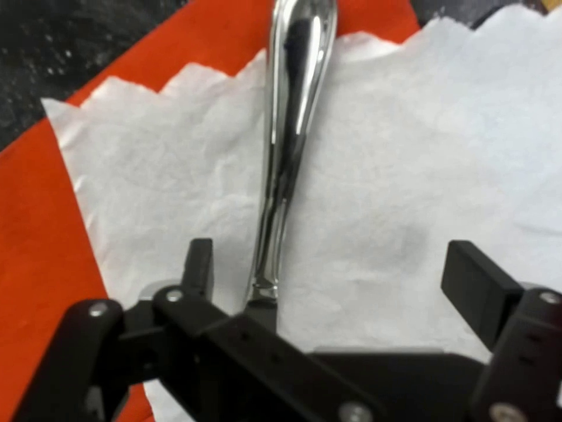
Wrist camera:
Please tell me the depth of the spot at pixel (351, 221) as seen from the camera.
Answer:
6.7 in
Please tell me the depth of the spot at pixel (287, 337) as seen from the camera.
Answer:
7.4 in
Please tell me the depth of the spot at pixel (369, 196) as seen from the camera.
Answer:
6.6 in
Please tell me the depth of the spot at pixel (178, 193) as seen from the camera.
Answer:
6.2 in
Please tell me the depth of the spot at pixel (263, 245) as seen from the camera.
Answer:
6.5 in
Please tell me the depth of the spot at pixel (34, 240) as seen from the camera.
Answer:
6.1 in
